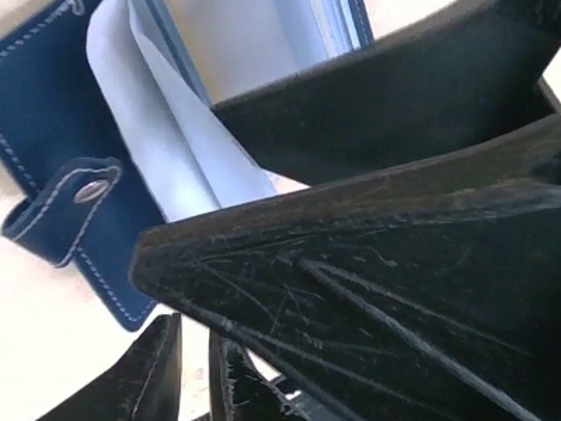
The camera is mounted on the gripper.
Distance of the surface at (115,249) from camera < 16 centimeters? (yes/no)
no
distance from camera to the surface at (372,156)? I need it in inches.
about 6.8 inches
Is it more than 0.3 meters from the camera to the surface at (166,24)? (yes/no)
no
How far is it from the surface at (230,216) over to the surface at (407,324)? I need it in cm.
about 3.7 centimeters
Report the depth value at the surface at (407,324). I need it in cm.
about 11.0 centimeters
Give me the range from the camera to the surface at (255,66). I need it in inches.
about 9.0 inches
